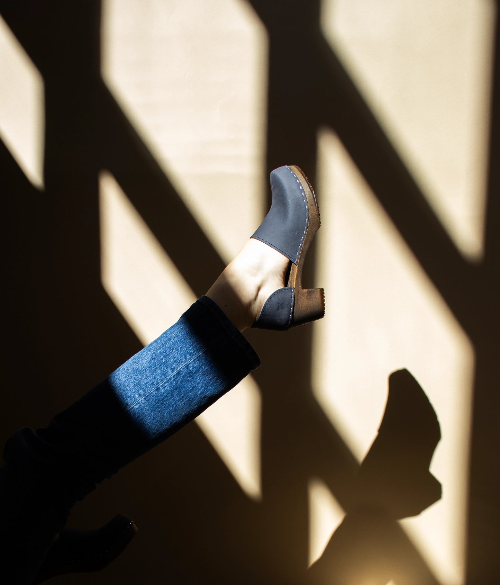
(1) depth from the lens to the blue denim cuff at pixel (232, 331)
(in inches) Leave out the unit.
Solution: 40.5
